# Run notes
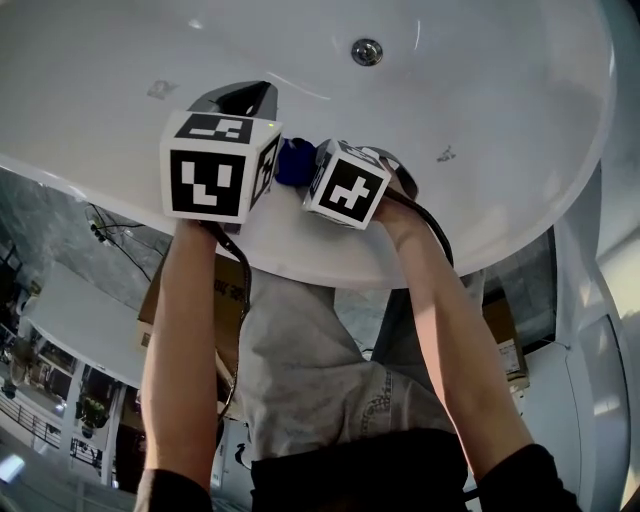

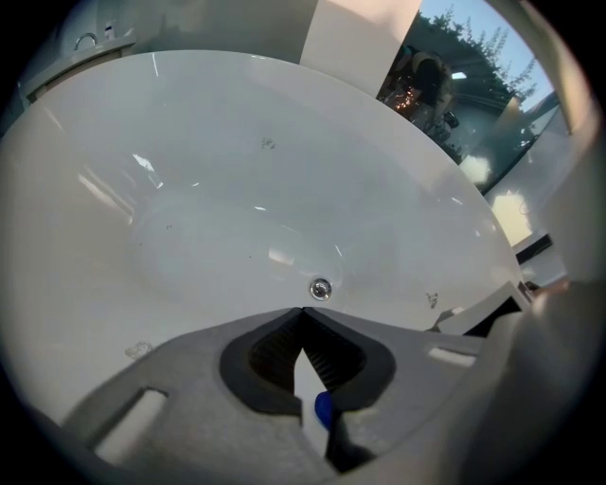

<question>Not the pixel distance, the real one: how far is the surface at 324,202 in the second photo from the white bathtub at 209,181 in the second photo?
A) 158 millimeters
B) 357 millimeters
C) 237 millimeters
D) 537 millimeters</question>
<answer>B) 357 millimeters</answer>
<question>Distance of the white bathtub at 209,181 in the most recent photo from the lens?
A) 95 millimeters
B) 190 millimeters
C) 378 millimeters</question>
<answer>C) 378 millimeters</answer>
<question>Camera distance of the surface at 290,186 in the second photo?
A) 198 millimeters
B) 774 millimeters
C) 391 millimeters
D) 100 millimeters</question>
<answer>C) 391 millimeters</answer>
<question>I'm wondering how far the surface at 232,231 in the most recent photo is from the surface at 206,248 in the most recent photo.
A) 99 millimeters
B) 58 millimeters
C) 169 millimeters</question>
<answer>A) 99 millimeters</answer>
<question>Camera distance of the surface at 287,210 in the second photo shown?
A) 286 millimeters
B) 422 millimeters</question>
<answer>B) 422 millimeters</answer>
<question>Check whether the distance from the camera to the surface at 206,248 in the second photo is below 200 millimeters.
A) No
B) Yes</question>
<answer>A) No</answer>
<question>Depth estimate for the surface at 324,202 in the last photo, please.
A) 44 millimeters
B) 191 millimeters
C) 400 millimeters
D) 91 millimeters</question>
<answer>C) 400 millimeters</answer>
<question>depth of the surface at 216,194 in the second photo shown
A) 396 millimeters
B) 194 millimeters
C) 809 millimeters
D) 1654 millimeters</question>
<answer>A) 396 millimeters</answer>
